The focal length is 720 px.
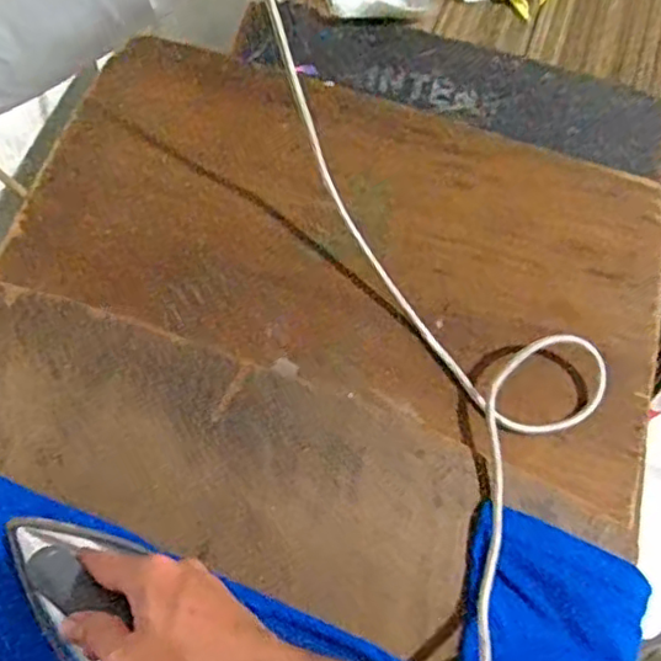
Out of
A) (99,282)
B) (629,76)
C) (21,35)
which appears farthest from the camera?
(629,76)

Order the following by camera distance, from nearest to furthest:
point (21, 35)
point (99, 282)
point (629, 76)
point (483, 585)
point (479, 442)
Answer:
1. point (21, 35)
2. point (483, 585)
3. point (479, 442)
4. point (99, 282)
5. point (629, 76)

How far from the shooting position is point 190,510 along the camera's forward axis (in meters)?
0.542

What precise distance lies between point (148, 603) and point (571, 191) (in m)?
0.533

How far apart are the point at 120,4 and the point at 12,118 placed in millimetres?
403

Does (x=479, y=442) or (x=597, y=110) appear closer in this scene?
(x=479, y=442)

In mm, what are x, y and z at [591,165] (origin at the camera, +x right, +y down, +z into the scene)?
(253, -159, 718)

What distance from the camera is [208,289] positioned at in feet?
2.093

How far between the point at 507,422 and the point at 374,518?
0.438 ft

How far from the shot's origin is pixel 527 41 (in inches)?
31.64

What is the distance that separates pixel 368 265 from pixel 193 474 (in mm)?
234

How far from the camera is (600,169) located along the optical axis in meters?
0.713

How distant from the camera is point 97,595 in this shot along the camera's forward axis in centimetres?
41.7

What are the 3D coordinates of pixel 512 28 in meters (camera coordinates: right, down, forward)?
(0.196, -0.323, 0.803)

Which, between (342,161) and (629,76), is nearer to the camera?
(342,161)

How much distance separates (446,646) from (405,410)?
18.5cm

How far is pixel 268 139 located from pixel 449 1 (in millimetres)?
276

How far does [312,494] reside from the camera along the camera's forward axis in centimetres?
55.9

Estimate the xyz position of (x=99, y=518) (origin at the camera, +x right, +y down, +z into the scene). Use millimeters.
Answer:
(-175, 143, 535)

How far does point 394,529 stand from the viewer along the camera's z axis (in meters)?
0.549

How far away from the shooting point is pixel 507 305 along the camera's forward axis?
0.654 m

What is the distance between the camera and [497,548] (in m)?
0.537
